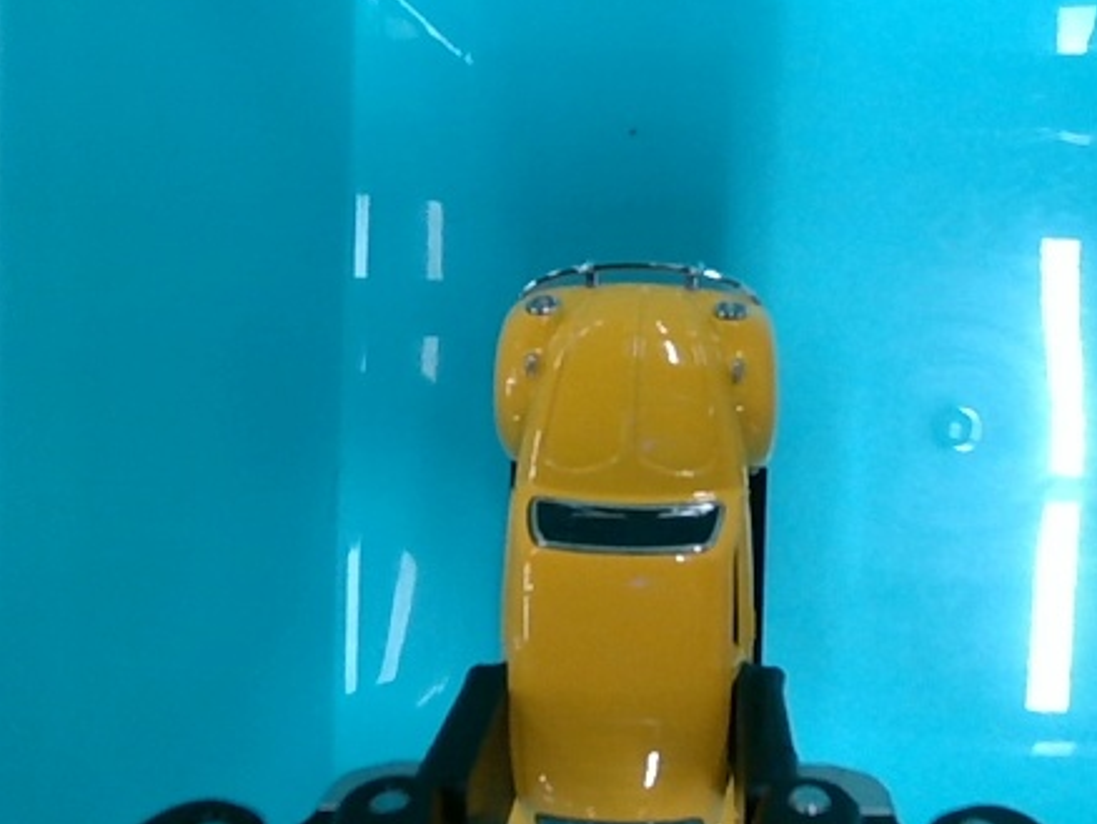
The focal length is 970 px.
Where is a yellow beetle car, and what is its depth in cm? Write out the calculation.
Pixel: (634, 384)
Endpoints: (504, 581), (755, 581)
Apparent span = 755 − 504 = 251 px
Real span ≈ 3.9 cm
Distance = focal length × real span / apparent span = 970 × 3.9 / 251 = 15.1 cm
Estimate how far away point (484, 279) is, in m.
0.234
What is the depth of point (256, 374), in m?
0.207
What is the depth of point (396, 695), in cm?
24.1
